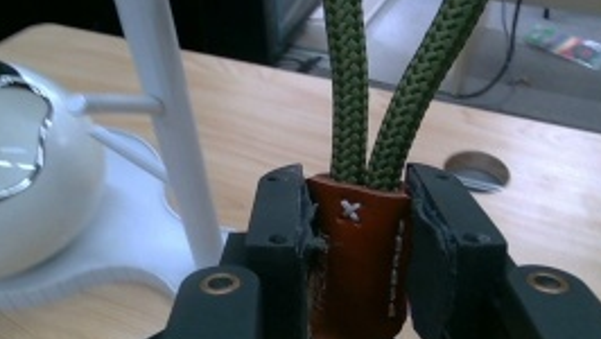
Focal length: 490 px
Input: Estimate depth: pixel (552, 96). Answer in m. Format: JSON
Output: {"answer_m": 1.564}
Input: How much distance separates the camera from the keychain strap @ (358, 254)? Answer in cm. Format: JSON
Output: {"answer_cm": 9.0}
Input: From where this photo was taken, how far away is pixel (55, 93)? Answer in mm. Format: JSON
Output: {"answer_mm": 294}
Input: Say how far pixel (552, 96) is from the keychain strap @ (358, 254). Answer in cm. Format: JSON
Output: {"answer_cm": 169.8}
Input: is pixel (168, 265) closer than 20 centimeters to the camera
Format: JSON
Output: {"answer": false}
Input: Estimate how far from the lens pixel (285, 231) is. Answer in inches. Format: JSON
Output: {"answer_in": 3.0}
